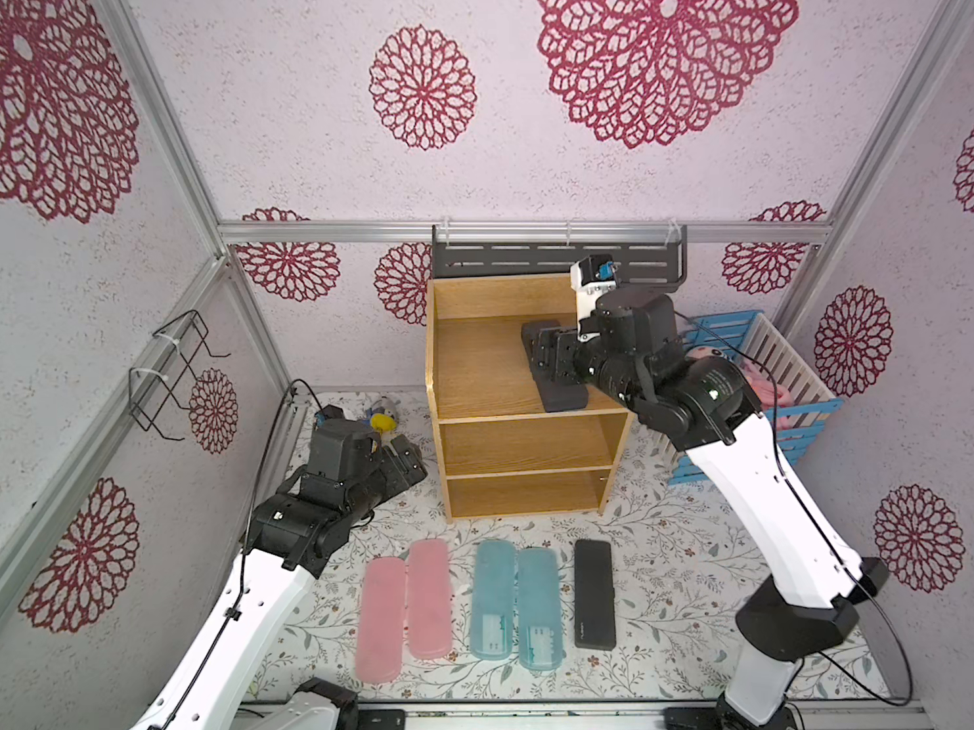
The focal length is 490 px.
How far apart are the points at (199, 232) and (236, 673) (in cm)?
84.4
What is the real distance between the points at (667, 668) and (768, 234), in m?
0.833
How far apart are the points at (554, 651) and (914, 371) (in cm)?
75.0
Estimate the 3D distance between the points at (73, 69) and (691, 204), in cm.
97.5
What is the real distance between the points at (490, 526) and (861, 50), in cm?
99.7
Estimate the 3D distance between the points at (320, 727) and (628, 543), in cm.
61.9
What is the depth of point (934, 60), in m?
0.733
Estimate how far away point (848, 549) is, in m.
0.446
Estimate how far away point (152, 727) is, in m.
0.384
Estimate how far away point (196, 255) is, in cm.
91.5
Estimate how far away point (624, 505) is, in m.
1.030
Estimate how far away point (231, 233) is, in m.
0.948
